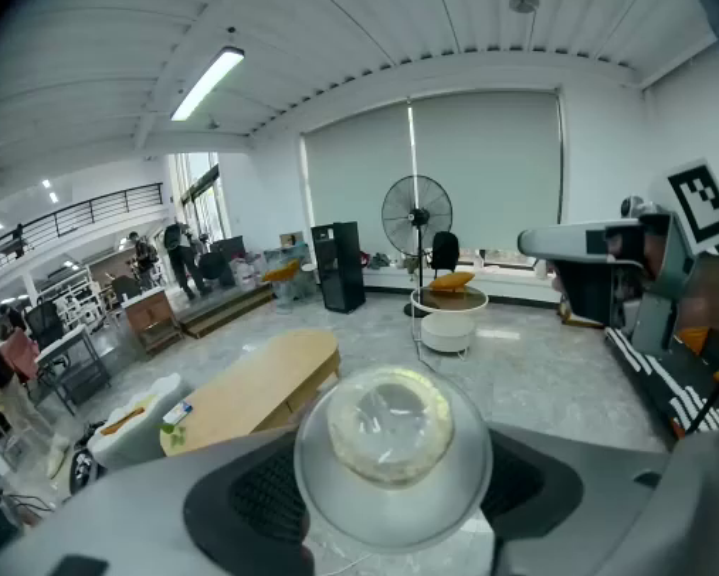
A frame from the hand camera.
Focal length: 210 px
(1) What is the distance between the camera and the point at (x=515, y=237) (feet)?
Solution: 7.5 ft.
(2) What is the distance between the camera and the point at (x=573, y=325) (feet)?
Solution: 5.5 ft.
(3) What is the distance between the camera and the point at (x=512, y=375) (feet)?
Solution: 4.1 ft.
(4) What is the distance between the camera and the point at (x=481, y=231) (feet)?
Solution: 8.1 ft.
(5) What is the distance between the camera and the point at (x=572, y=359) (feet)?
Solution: 4.1 ft.
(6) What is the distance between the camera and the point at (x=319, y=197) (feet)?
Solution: 10.7 ft.
